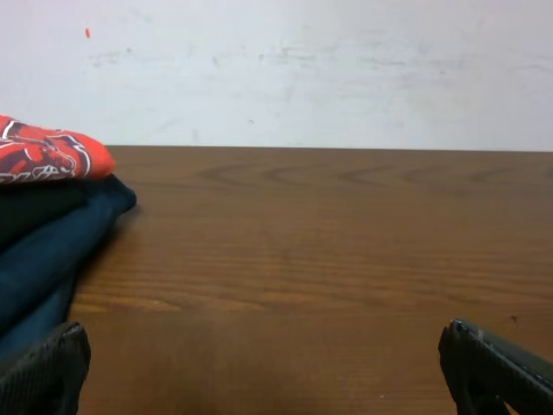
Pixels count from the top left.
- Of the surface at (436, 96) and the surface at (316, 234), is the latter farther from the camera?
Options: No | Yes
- No
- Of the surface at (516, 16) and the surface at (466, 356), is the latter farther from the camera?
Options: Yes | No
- No
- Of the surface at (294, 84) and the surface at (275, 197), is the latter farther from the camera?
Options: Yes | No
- No
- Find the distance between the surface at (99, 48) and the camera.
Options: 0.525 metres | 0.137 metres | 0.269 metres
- 0.525 metres
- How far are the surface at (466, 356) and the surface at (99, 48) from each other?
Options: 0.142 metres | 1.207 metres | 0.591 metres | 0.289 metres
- 0.591 metres
